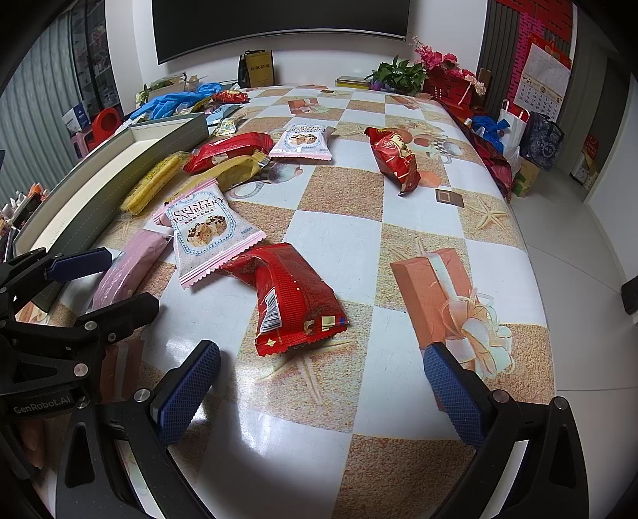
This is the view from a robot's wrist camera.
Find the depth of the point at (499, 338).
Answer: ~11.1 cm
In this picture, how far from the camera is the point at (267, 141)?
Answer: ~21.6 cm
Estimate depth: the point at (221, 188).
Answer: ~18.2 cm
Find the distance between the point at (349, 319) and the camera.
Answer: ~12.3 cm
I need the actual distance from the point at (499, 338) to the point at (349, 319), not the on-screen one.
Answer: ~9.0 cm
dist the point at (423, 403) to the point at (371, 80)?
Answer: ~141.9 cm
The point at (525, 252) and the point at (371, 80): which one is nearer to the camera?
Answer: The point at (525, 252)
